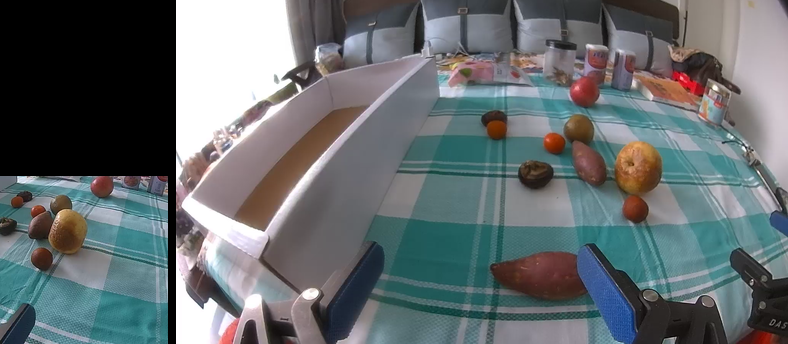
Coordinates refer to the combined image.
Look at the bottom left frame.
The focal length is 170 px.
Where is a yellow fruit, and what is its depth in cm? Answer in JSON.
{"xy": [68, 231], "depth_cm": 22.5}
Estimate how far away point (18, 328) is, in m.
0.081
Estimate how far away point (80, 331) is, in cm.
17.0
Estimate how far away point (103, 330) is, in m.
0.174
